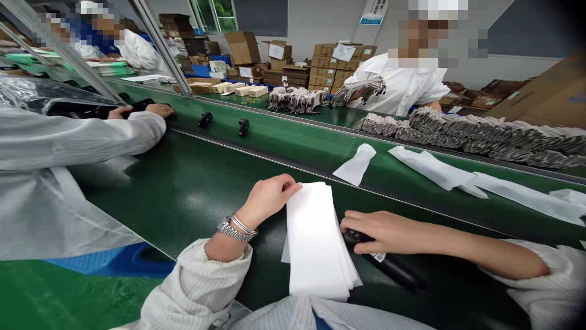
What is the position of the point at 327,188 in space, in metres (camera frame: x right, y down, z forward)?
(0.087, 0.070, 0.338)

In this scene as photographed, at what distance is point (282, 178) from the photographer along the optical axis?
291 millimetres

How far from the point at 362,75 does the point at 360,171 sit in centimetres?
81.3

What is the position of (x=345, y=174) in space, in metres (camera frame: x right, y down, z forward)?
(0.157, 0.032, 0.410)

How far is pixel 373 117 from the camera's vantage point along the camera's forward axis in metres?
0.603

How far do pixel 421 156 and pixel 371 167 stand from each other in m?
0.150

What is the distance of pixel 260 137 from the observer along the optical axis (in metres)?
0.580

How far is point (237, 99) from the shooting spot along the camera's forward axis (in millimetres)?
1014

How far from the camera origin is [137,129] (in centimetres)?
43.3

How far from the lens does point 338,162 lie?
0.480 metres

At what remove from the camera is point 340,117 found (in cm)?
91.6

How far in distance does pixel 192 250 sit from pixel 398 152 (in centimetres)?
63.6

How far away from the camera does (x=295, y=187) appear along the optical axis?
0.963ft

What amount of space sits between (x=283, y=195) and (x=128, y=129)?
0.508m

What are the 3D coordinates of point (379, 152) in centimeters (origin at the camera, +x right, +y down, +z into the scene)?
(34.0, -7.0, 54.6)

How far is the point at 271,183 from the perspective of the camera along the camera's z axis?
266 millimetres

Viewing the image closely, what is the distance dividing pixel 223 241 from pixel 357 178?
0.364 metres
